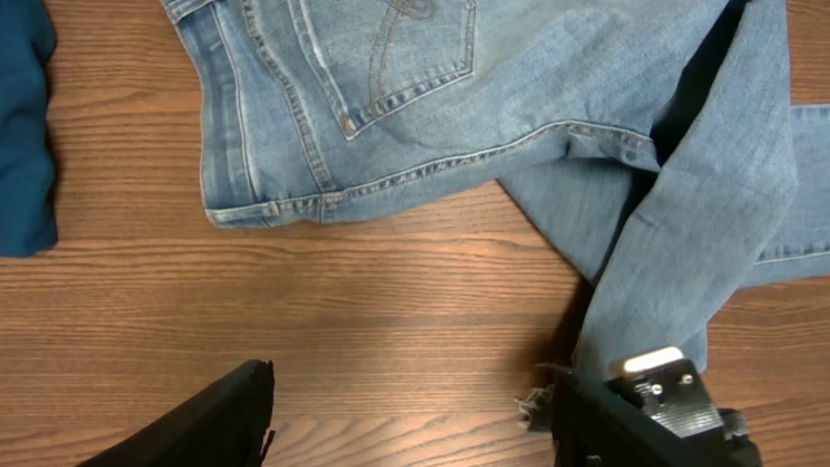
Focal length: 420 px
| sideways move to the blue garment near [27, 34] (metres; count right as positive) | -0.293 |
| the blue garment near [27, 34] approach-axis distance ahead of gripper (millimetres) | 277 |
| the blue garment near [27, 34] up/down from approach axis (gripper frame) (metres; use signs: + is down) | -0.069 |
